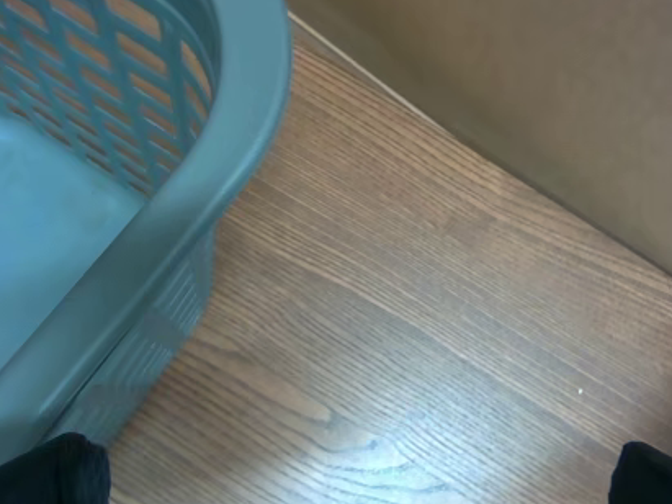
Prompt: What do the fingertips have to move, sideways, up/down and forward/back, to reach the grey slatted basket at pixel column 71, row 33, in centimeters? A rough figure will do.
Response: 13 cm to the left, 7 cm up and 20 cm forward.

